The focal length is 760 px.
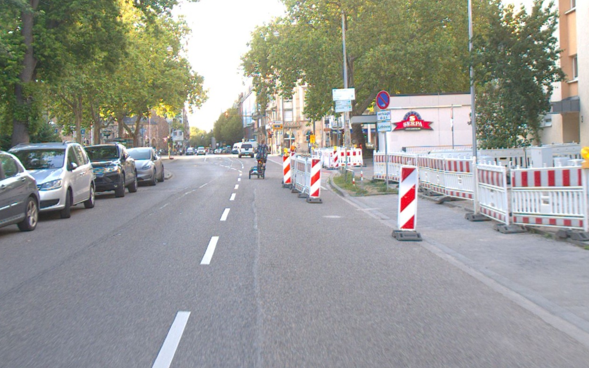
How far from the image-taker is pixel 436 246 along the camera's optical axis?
38.9 ft

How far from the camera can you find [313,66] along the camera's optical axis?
5830 centimetres

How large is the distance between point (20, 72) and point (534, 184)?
2273 cm

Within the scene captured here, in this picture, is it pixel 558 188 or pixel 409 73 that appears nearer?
pixel 558 188

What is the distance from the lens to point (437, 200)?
66.7 feet

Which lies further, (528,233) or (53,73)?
(53,73)

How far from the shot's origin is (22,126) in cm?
3039

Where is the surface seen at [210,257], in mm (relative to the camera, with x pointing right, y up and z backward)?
(-1145, -950, -10350)

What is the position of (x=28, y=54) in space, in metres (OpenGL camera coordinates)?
(-10.72, 4.94, -30.05)

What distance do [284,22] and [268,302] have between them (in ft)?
205

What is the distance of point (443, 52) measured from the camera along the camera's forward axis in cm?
5795

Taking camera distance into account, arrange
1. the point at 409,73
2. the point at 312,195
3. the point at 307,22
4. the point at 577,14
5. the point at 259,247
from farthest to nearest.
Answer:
the point at 307,22 → the point at 409,73 → the point at 577,14 → the point at 312,195 → the point at 259,247

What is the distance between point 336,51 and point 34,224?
4573 centimetres

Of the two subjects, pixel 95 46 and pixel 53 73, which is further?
pixel 95 46

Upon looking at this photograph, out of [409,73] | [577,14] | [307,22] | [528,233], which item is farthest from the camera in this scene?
[307,22]

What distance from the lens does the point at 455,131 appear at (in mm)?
51402

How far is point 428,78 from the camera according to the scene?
6080 cm

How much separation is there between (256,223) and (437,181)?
307 inches

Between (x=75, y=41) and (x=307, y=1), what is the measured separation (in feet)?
90.2

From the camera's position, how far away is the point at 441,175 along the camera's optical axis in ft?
67.4

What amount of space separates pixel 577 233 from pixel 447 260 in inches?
93.7

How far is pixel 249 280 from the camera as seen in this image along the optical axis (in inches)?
342

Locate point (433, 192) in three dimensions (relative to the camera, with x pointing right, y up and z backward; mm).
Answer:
(3921, -207, -21705)
